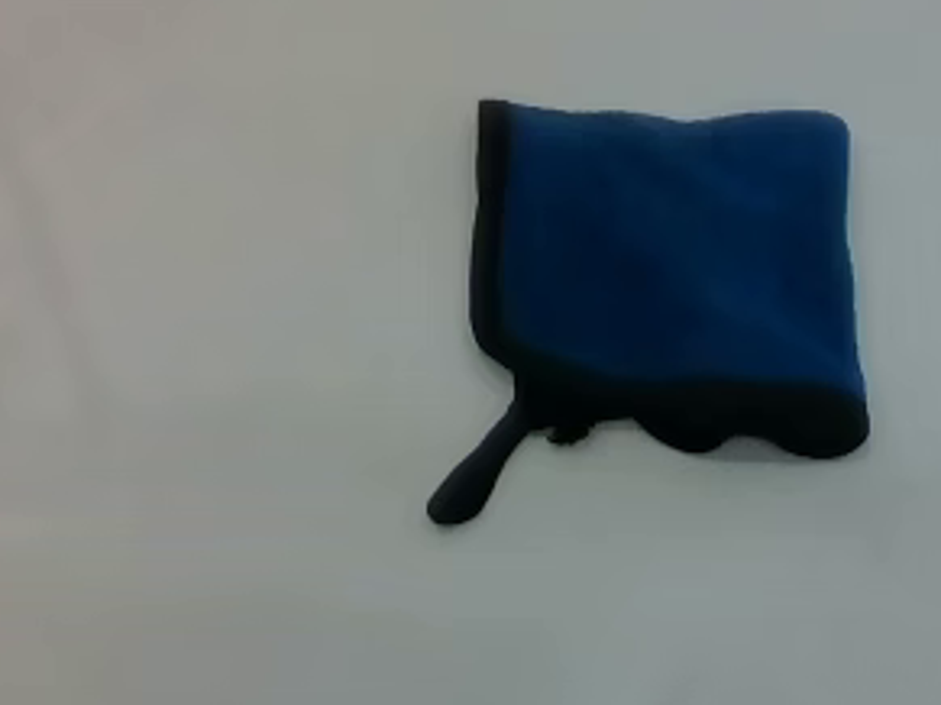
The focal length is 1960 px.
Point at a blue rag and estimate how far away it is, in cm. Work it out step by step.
Location: (674, 273)
Edges: (469, 313), (854, 325)
Size in the image = √((854 - 469)² + (325 - 313)²) = 385 px
True size ≈ 11.2 cm
Depth = focal length · true size / size in the image = 1960 · 11.2 / 385 = 57.0 cm
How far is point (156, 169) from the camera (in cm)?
59.4
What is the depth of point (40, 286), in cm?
57.3
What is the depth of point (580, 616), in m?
0.533
